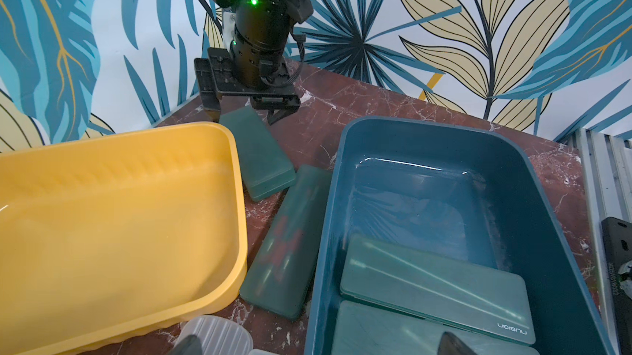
### If the camera pans steadily, which direction, left or right, makes the blue storage box near column 437, row 188 drop out of view soonest?
left

### If you stood in front of the camera looking at it, would the yellow tray near column 108, row 243 be on your right?
yes

